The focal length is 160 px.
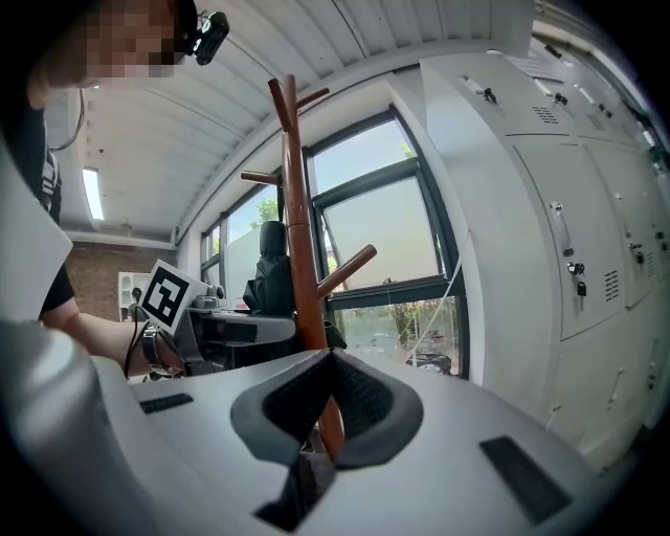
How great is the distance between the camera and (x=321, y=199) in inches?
48.75

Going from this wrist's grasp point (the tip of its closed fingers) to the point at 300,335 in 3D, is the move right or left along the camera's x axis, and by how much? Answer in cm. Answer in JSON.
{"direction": "left", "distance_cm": 3.3}

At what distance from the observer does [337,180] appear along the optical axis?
1.286 meters

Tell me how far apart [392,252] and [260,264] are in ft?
3.473

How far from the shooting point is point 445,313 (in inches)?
34.31

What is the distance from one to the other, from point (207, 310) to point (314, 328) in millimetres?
121

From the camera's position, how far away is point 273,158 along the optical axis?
56.16 inches

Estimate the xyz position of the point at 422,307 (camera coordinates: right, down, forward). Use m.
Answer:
(0.576, 0.245, 0.945)

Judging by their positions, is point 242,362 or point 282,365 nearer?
point 282,365

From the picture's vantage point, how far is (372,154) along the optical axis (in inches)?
45.15

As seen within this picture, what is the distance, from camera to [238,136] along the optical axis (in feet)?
4.171

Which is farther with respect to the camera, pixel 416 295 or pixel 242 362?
pixel 416 295

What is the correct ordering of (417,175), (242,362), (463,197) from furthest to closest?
1. (417,175)
2. (463,197)
3. (242,362)

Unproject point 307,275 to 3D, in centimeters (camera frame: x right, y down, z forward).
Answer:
(-3.3, 0.7, 18.8)

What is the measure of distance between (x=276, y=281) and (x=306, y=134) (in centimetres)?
167.7

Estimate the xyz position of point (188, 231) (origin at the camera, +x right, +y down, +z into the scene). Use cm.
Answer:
(-271.8, -71.1, 229.9)

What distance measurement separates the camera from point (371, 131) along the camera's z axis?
115.5 cm

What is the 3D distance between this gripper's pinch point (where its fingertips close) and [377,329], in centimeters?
110.0

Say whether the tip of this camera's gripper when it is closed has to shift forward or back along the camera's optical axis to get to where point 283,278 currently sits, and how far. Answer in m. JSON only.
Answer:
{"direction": "forward", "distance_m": 0.080}

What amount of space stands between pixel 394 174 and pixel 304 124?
36.92 inches

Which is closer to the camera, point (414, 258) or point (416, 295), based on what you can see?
point (416, 295)

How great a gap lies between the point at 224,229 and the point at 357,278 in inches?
84.41

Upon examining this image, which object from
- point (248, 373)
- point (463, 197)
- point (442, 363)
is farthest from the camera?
point (442, 363)

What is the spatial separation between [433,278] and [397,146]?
3.570 feet

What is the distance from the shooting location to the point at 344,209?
49.69 inches

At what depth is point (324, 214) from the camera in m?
1.292

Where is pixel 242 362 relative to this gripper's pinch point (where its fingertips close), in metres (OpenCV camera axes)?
(-0.105, 0.060, 0.054)
